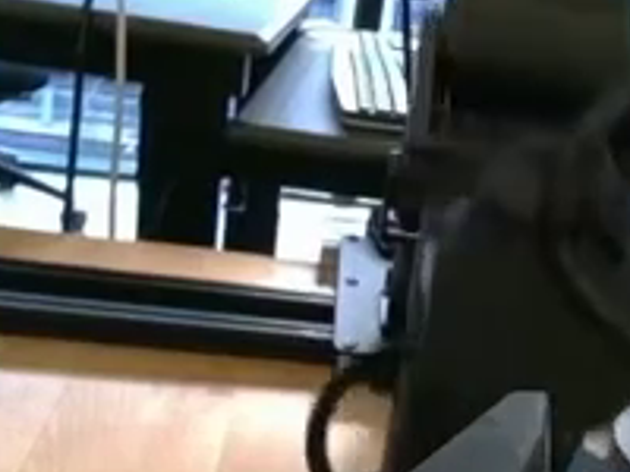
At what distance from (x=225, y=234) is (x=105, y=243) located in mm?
221

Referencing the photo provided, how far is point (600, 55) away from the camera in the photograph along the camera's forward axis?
32.8 centimetres

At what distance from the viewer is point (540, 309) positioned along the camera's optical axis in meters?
0.27

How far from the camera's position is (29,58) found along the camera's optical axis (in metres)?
0.96

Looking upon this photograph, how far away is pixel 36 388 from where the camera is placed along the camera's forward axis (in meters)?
0.62

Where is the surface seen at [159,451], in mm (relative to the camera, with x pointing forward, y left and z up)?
(573, 78, -115)

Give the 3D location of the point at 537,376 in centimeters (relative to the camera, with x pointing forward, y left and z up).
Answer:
(27.2, -6.0, -3.8)

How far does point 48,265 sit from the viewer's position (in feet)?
2.44

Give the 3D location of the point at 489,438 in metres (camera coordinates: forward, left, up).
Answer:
(0.087, -0.015, -0.018)

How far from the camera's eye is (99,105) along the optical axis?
98.8 cm

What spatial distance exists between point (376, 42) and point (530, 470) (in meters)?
1.22

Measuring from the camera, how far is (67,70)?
0.96 m

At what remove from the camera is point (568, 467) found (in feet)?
1.02

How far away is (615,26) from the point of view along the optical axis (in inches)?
13.14

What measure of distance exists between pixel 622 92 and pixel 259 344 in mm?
397
